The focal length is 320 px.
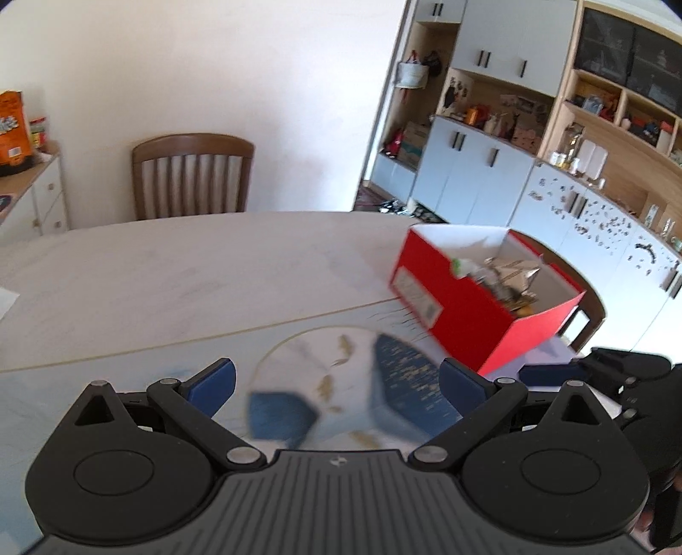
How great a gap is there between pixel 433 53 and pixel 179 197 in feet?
9.498

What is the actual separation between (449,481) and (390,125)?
3.347 metres

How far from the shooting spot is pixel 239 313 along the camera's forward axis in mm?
389

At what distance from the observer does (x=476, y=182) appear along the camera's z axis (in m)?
2.188

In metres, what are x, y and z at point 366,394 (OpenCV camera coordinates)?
(0.031, 0.118, 0.334)

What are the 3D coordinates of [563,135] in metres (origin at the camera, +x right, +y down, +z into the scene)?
(1.613, -1.072, 1.669)

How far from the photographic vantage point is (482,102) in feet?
7.405

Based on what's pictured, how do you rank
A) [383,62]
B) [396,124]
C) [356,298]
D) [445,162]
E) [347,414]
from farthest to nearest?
[396,124] > [445,162] > [383,62] > [356,298] > [347,414]

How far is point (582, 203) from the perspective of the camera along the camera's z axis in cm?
150.7

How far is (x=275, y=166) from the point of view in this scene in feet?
4.044

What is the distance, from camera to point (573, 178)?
1.531 metres

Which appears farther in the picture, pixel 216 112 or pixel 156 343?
pixel 216 112

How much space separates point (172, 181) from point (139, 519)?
122.1cm

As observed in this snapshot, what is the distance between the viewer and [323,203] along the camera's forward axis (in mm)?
1465

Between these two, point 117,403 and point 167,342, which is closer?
point 117,403

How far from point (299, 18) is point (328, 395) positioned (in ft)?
4.052

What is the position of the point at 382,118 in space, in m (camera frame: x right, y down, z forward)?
(0.444, -1.665, 2.875)

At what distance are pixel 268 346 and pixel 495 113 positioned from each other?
2.754 meters

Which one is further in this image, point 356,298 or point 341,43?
point 341,43

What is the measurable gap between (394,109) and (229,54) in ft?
7.851

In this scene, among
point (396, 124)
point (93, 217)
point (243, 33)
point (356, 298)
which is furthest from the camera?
point (396, 124)

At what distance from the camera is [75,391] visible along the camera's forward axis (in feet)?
0.765

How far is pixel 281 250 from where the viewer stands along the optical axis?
20.68 inches
